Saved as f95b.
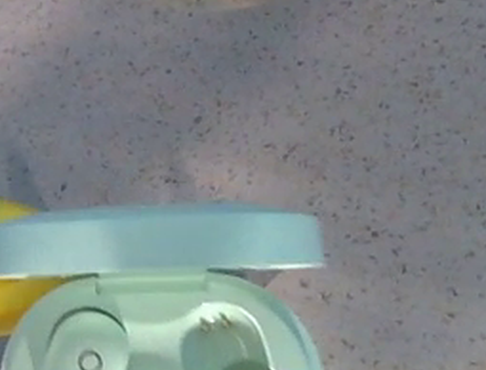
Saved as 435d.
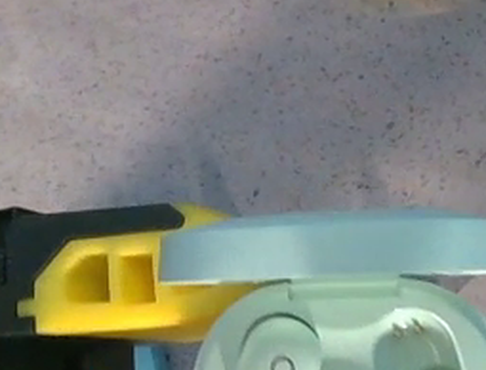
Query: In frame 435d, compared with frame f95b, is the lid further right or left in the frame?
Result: Right
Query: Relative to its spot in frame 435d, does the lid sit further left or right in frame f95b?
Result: Left
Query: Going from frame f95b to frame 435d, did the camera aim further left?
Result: Yes
